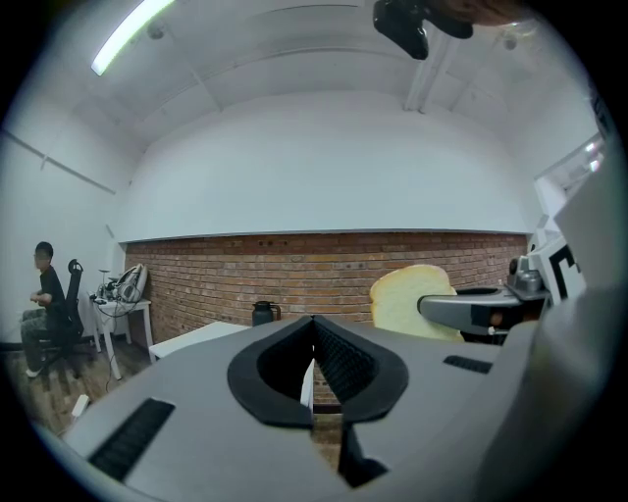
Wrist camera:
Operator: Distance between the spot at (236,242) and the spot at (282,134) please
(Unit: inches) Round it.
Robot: Somewhere around 38 inches.
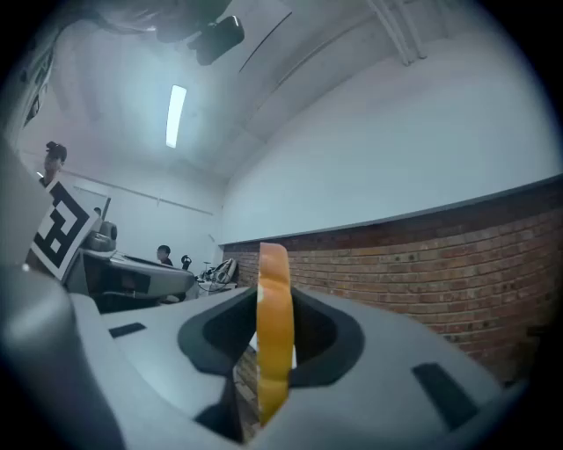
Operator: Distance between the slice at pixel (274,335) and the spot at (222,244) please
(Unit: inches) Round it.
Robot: Somewhere around 110 inches.
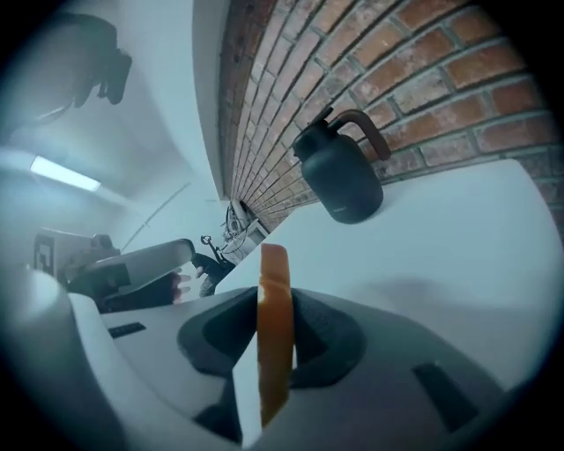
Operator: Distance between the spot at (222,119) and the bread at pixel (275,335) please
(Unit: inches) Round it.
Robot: Somewhere around 36 inches.
